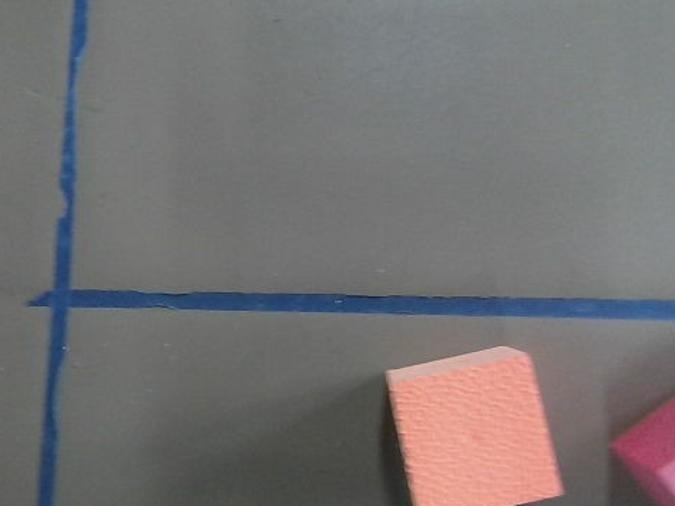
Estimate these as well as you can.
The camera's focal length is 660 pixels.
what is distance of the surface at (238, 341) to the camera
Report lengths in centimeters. 35 centimeters.
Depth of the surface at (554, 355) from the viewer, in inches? 13 inches.
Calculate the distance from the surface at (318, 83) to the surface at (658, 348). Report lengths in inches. 9 inches.
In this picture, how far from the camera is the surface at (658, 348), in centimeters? 33 centimeters.
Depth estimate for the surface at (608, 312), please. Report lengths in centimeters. 34 centimeters.
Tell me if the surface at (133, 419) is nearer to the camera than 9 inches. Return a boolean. False
